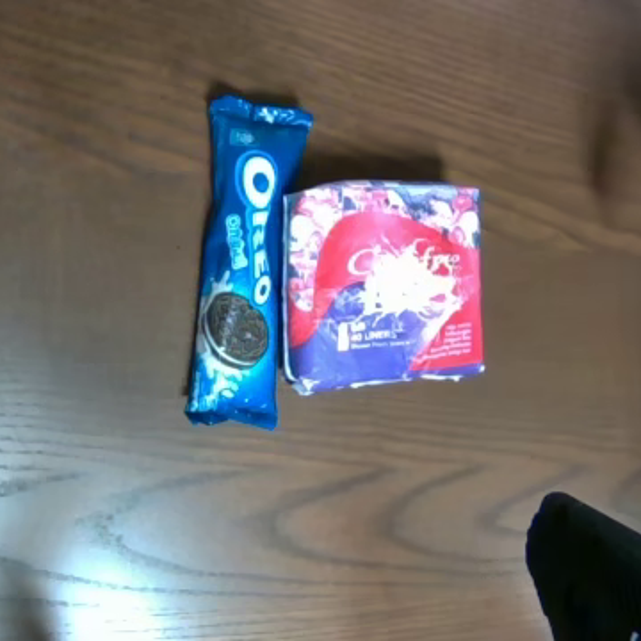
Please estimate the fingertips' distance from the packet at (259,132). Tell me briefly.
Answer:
Distance from the fingertips to the packet at (259,132): 28.4cm.
